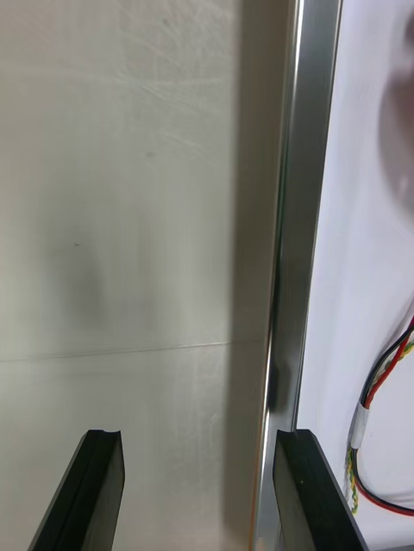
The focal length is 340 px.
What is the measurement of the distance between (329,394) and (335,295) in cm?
5.1

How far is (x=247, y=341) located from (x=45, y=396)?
3.35 inches

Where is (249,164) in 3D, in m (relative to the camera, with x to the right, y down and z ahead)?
(0.017, -0.038, 0.115)

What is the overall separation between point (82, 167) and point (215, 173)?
0.04 meters

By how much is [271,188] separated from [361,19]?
0.06 m

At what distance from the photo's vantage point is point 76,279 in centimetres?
12.1

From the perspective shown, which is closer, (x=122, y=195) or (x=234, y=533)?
(x=122, y=195)

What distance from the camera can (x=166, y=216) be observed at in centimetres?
11.8

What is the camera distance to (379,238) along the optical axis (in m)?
0.13

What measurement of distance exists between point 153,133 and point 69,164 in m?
0.03

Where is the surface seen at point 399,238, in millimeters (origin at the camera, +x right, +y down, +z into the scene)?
(78, -15, 132)

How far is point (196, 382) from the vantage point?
0.15 meters

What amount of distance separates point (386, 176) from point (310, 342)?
7.2 centimetres

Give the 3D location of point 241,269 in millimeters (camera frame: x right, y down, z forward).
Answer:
(16, -2, 129)

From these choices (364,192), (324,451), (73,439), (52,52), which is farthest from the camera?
(324,451)

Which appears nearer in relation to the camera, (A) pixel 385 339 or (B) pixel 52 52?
(B) pixel 52 52

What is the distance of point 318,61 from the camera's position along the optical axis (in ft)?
0.32

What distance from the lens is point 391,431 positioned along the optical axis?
6.77 inches

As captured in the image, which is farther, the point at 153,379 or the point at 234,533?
the point at 234,533

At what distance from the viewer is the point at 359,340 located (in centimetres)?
14.8

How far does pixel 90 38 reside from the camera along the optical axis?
0.10 m

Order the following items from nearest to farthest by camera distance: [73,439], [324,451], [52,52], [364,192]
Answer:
1. [52,52]
2. [364,192]
3. [73,439]
4. [324,451]

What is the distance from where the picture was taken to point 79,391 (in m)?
0.14
